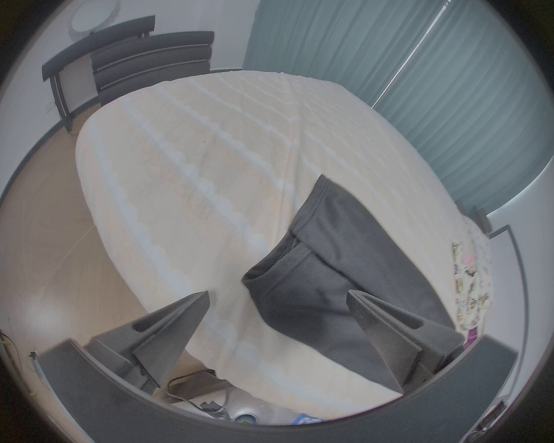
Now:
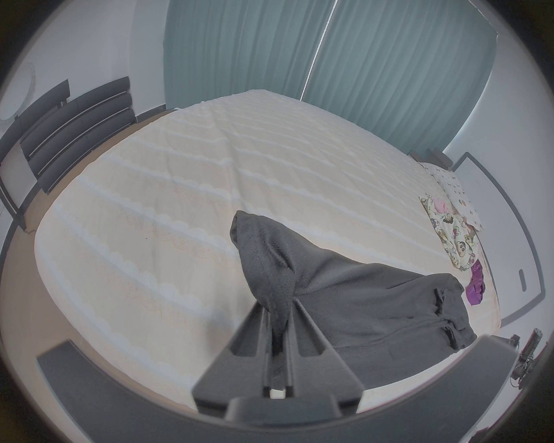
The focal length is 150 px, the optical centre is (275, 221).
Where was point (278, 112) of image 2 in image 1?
[348, 106]
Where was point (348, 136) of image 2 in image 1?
[407, 155]
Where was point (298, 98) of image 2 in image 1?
[370, 105]
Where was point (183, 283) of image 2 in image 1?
[222, 185]
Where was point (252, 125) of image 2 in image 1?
[323, 106]
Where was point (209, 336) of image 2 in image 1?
[224, 240]
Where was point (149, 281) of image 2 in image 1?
[190, 173]
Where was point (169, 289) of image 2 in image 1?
[206, 185]
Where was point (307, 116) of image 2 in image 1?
[374, 122]
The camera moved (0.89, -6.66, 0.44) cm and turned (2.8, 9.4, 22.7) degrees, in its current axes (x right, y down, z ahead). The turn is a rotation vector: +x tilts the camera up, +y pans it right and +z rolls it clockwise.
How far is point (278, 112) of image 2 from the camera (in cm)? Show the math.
In image 1: (348, 106)
Lens distortion: too large to triangulate
Depth ≈ 56.5 cm
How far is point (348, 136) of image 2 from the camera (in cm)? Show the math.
In image 1: (407, 155)
Lens distortion: too large to triangulate
Depth ≈ 62.2 cm
